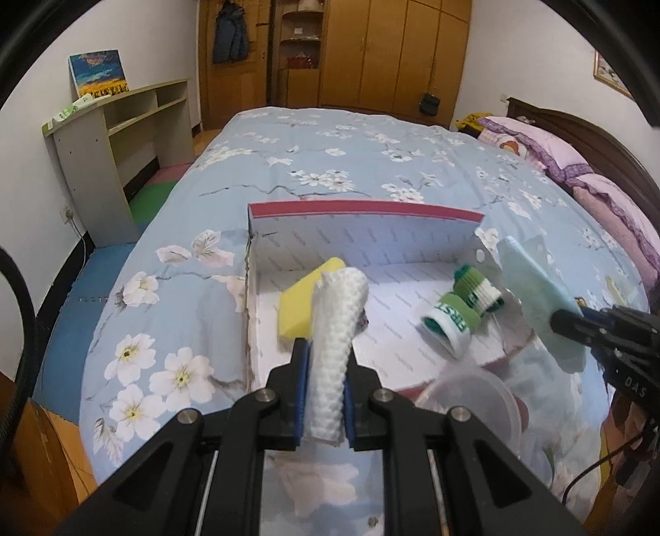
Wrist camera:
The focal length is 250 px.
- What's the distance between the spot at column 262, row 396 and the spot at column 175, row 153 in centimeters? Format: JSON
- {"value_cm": 224.1}
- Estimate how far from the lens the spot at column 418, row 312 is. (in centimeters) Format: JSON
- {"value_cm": 26.0}
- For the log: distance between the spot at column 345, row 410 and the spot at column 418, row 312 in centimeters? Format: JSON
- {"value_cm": 20.2}
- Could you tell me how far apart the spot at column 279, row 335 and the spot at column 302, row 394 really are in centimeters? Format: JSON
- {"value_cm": 15.2}
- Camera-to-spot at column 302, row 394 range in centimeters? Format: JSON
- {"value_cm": 8.2}
